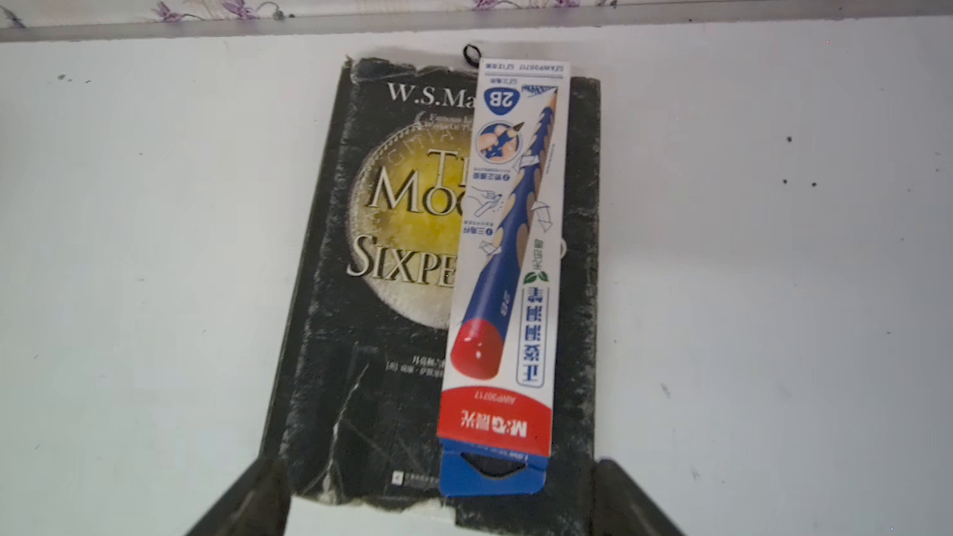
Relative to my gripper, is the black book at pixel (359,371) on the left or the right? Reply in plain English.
To center on the black book, the arm must translate left.
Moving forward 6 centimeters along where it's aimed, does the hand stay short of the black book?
Yes.
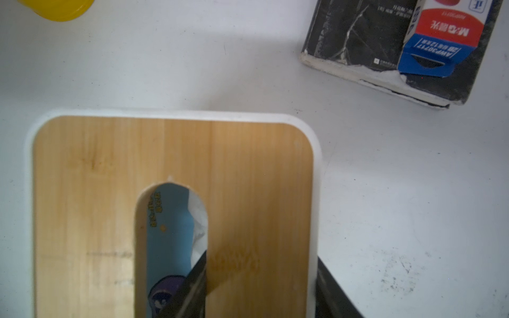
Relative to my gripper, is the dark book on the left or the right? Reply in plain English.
To center on the dark book, the arm must translate right.
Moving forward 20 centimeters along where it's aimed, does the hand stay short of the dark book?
No.
